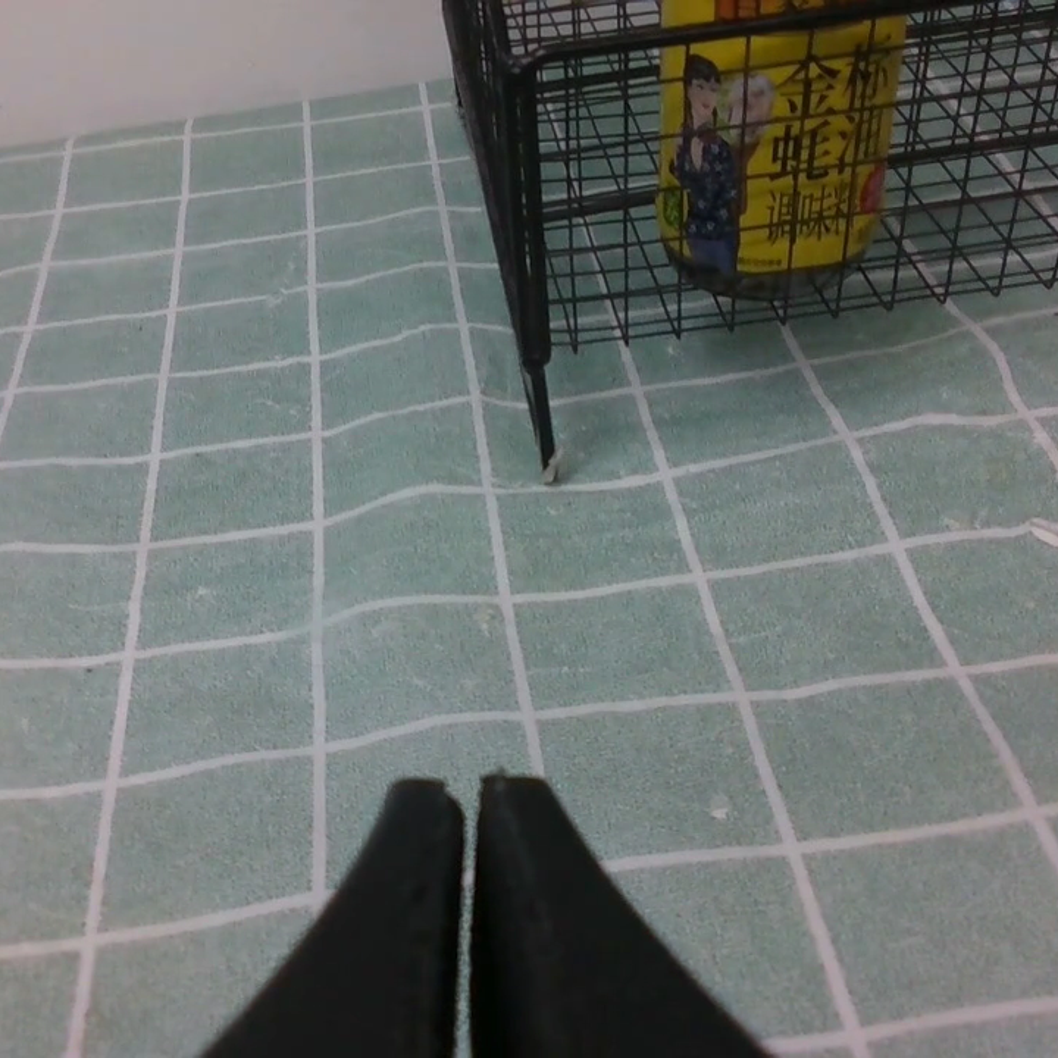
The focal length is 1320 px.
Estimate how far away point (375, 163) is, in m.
0.51
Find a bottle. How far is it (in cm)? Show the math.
Position in the image: (775, 97)
Edges: (660, 151), (886, 158)
Apparent size = sqrt((886 - 660)^2 + (158 - 151)^2) = 226 px
Actual size ≈ 5.6 cm
Depth = focal length * actual size / apparent size = 1320 * 5.6 / 226 = 32.7 cm
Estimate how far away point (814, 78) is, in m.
0.31
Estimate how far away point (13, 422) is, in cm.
40.0
